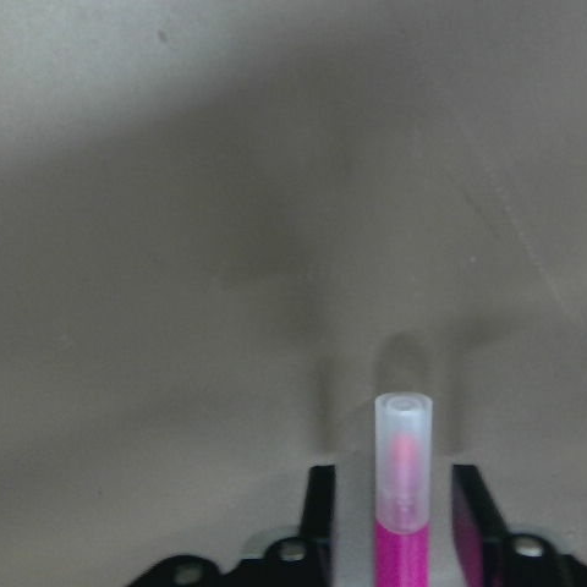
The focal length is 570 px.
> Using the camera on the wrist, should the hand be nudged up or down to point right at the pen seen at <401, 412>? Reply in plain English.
That's a move up.
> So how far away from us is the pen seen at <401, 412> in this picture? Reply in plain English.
Maybe 6.1 inches.
